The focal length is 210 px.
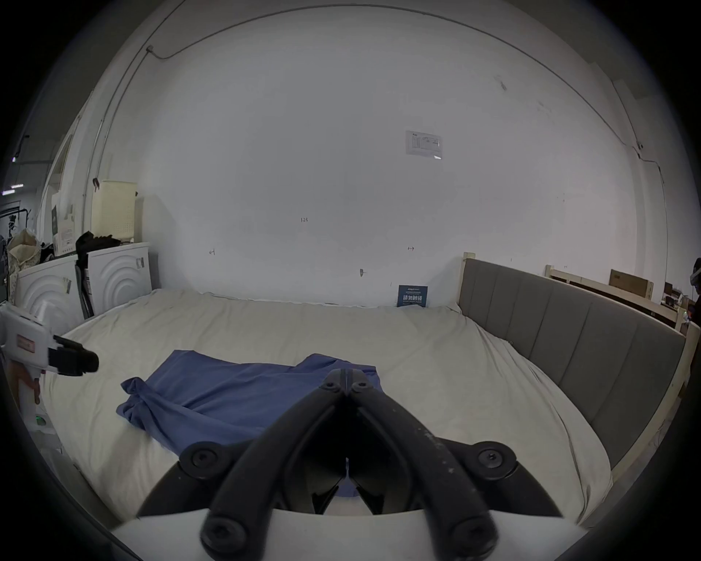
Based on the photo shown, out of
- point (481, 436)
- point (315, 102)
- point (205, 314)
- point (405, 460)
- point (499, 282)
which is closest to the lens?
point (405, 460)

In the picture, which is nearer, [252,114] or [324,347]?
[324,347]

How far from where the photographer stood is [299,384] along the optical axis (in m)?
0.470

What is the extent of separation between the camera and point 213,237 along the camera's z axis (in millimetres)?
1156

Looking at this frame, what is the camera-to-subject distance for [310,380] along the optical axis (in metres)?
0.484

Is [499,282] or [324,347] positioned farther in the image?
[499,282]

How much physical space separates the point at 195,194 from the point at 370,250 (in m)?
1.265

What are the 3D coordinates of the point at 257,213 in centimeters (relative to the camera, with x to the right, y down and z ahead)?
(-56.1, -40.8, 112.2)

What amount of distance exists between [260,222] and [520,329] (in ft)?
4.507

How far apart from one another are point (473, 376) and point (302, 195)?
3.814ft

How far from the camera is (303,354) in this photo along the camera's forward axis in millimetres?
621

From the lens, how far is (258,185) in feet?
3.564

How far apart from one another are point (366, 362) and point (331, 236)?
0.757 metres

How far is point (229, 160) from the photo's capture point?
3.431ft

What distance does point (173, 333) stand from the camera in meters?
0.594

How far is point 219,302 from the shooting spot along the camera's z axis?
39.15 inches

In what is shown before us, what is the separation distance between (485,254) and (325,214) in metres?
1.025

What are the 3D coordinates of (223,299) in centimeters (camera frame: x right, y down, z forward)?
(-73.3, 10.7, 104.7)

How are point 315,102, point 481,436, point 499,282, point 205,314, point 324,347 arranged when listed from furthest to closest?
point 315,102, point 205,314, point 499,282, point 324,347, point 481,436

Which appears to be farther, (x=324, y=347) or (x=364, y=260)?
(x=364, y=260)

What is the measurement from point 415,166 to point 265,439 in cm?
129.2

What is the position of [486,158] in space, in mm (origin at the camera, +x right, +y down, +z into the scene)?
(881, -796, 1007)

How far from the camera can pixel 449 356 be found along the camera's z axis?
1.975 feet
